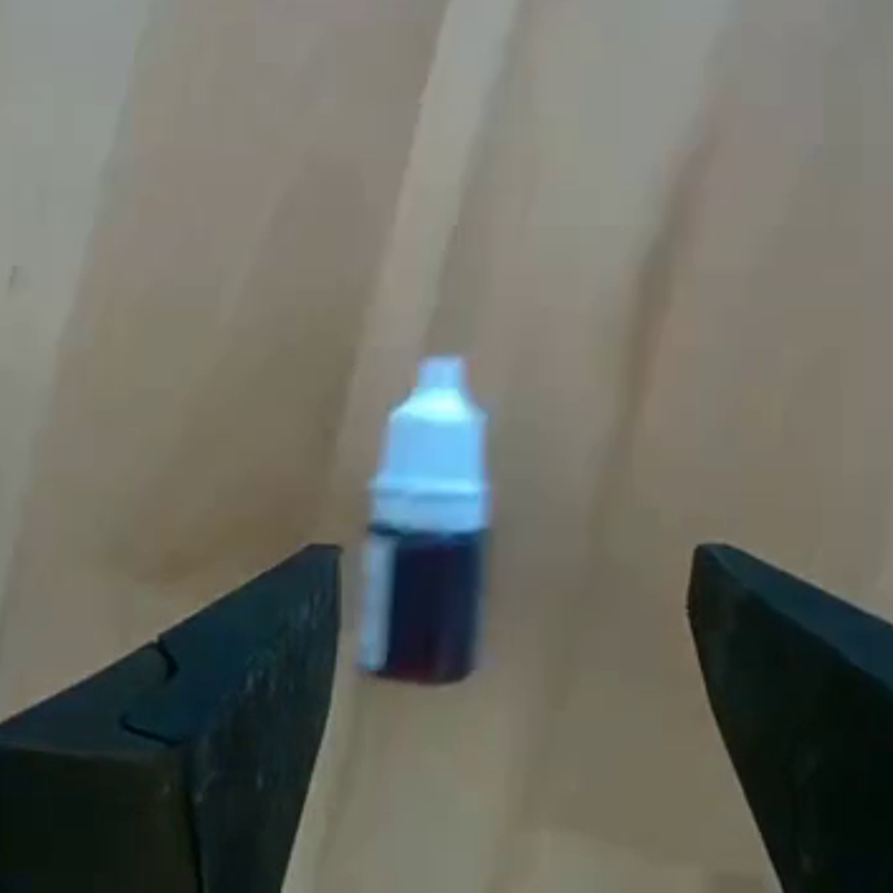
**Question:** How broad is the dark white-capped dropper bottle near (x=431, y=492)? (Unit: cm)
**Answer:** Side to side, the width of the dark white-capped dropper bottle near (x=431, y=492) is about 1.8 centimetres.

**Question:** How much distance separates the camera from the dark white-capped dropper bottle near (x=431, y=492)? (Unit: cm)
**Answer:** In this image, the depth of the dark white-capped dropper bottle near (x=431, y=492) is roughly 12.4 centimetres.

